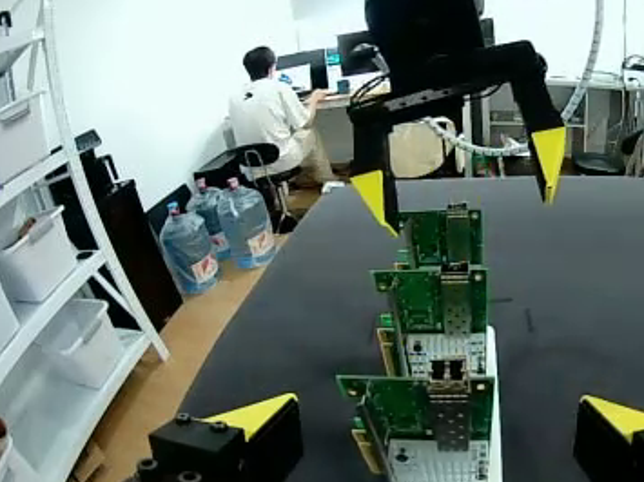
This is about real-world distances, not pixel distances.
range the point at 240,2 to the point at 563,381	3410 mm
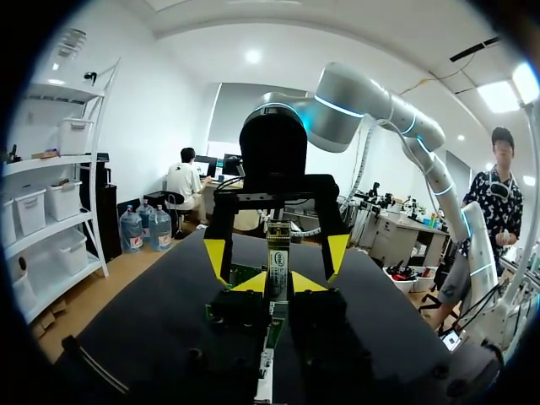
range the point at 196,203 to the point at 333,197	2236 mm
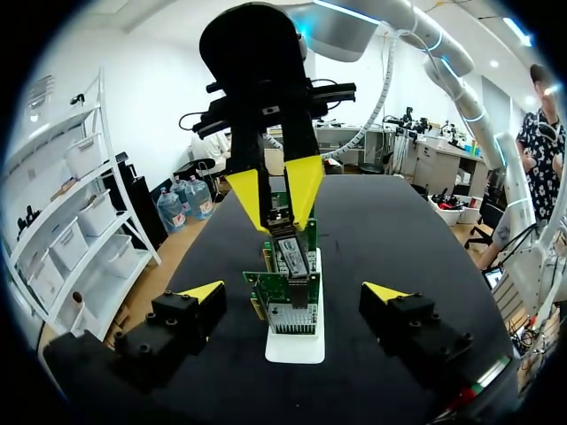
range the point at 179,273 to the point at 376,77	3282 mm
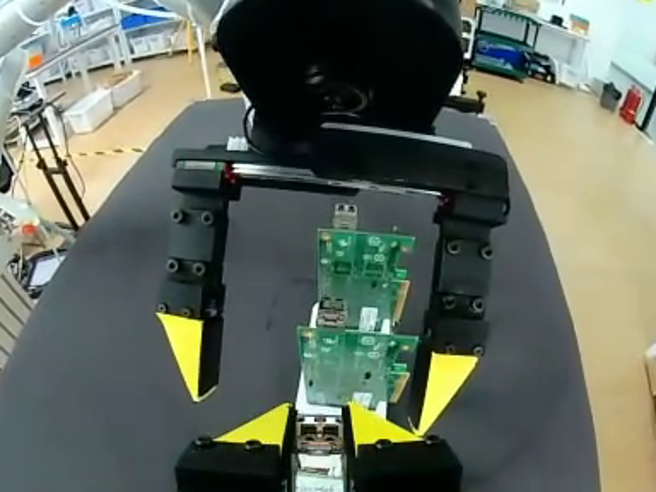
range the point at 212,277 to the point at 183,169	46 mm
